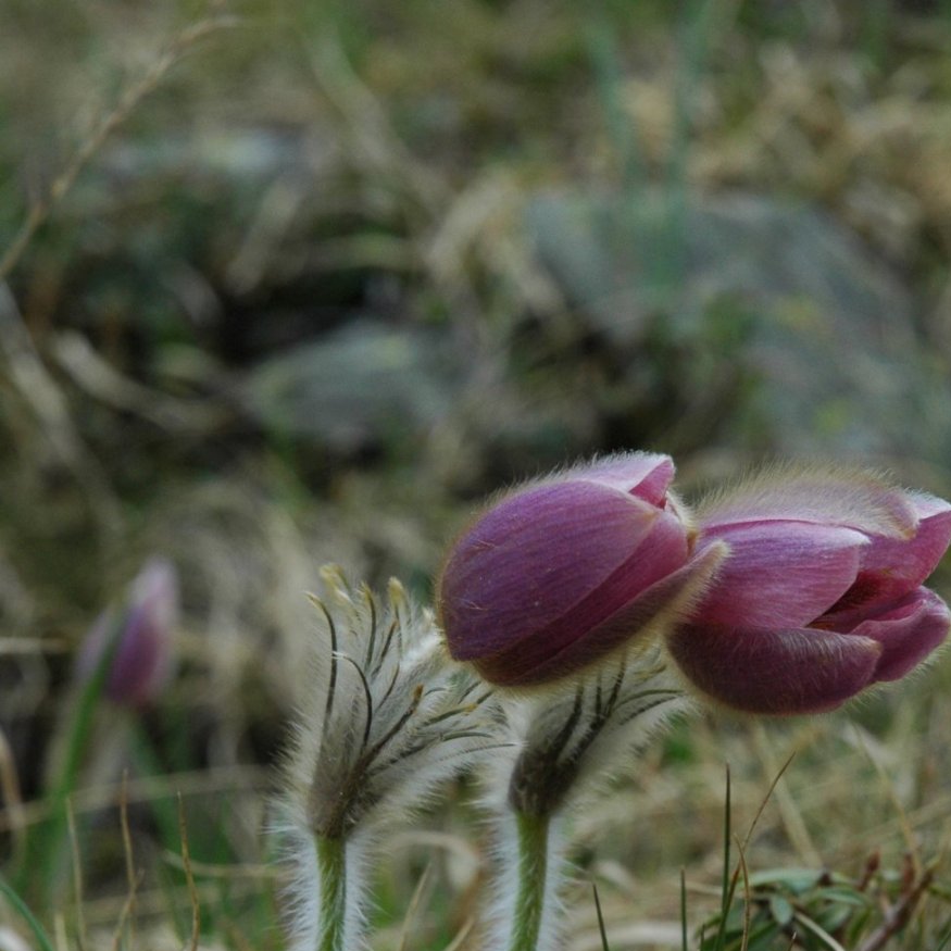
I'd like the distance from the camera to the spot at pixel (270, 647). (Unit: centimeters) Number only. 69.7
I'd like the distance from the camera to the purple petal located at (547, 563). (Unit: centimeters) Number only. 28.2
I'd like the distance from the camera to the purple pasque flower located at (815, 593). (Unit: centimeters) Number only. 27.9
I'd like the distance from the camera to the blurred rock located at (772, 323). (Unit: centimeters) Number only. 75.3
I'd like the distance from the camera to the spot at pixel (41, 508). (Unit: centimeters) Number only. 70.6
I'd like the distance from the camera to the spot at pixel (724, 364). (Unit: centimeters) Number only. 73.0
